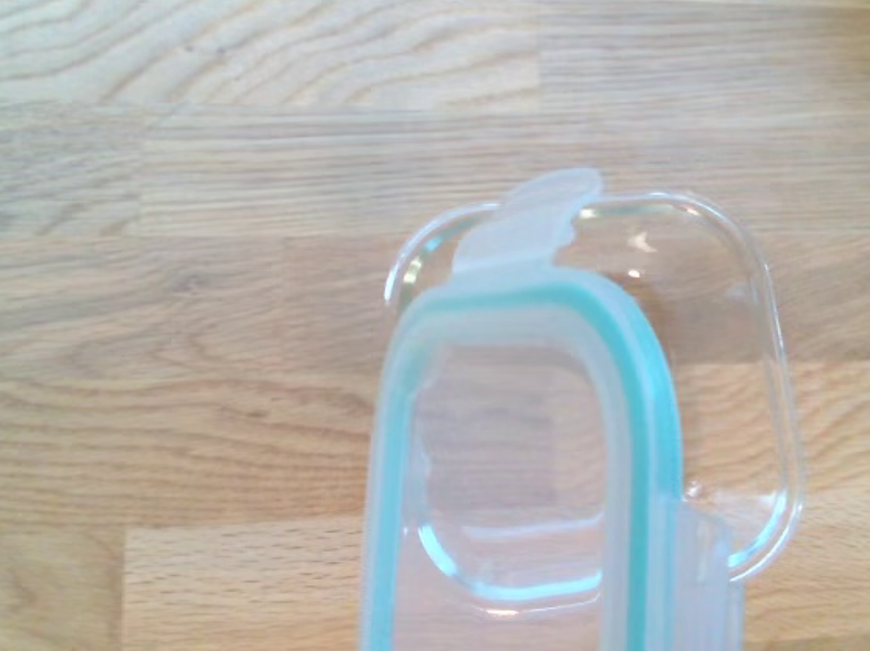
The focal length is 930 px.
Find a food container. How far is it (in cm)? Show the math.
Position in the image: (587, 463)
Edge pixels: (378, 409), (792, 409)
Size in pixels = 792 - 378 = 414 px
Real size ≈ 16.0 cm
Distance = focal length * real size / size in pixels = 930 * 16.0 / 414 = 35.9 cm
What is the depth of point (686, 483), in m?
0.351
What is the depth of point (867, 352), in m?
0.375
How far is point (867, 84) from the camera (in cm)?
40.1
